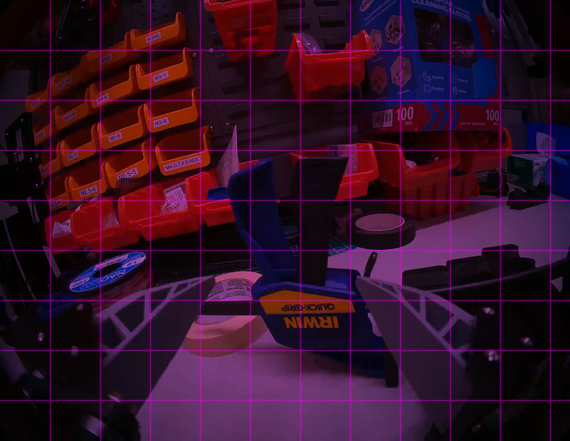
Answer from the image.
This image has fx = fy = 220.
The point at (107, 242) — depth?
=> 29.0cm.
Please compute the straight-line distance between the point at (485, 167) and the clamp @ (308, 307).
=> 40.2cm.
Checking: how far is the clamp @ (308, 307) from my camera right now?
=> 12.7cm.
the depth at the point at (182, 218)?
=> 28.3cm.
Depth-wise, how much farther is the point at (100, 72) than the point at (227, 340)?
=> 13.5cm.
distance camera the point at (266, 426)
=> 12.5cm.
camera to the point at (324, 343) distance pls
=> 13.7cm.
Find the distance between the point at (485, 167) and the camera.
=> 31.2cm.
